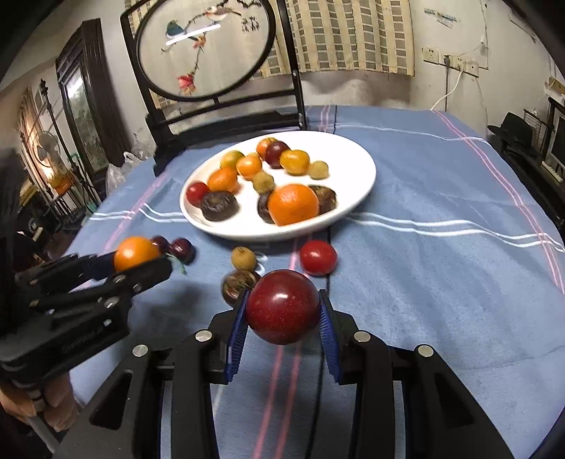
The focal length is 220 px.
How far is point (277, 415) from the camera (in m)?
0.114
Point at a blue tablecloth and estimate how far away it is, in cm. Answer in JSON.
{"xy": [441, 282], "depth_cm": 15.4}
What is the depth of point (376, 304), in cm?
15.6
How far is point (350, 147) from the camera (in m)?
0.285
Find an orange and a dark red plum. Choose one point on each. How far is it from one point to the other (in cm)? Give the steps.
Orange: pixel (136, 252), depth ≈ 12.6 cm
Dark red plum: pixel (283, 306), depth ≈ 9.3 cm
Offset across the image ≈ 10.4 cm
Depth offset = 12.6 - 9.3 = 3.3 cm
Distance = √(offset across the image² + depth offset²) = √(10.4² + 3.3²) = 10.9 cm
